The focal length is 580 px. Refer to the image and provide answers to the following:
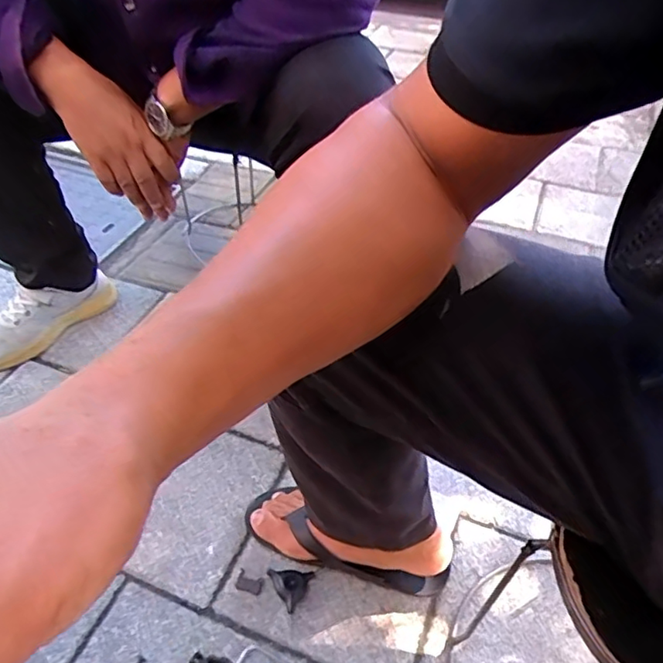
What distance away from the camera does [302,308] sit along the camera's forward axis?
26.4 cm

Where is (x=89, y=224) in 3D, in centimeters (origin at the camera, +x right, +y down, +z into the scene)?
(-53.7, -23.6, 127.6)

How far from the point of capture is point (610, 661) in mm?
417

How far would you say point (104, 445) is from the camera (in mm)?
173

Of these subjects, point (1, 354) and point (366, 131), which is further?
point (1, 354)

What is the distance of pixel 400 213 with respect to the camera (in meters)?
0.29

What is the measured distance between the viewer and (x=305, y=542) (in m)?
0.72

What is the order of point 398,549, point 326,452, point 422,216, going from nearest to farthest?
point 422,216
point 326,452
point 398,549

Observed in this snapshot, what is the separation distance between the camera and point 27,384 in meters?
0.92

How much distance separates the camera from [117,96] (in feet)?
2.23

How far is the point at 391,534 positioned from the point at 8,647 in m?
0.51

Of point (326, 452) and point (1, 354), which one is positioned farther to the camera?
point (1, 354)

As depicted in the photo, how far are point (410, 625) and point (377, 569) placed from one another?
0.264 feet

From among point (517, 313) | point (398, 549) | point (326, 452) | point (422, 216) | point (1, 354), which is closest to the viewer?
point (422, 216)

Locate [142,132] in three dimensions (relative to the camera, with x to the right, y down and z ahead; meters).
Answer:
(-0.225, -0.236, 0.693)

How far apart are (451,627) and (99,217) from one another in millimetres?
1098

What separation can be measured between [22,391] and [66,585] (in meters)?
0.88

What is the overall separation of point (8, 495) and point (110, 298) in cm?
97.0

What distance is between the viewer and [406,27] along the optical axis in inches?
82.84

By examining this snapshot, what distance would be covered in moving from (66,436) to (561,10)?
0.24 metres

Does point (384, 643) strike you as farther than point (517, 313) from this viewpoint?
Yes

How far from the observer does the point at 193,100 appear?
2.110 feet

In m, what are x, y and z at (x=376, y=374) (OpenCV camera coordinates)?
(0.028, 0.028, 0.370)
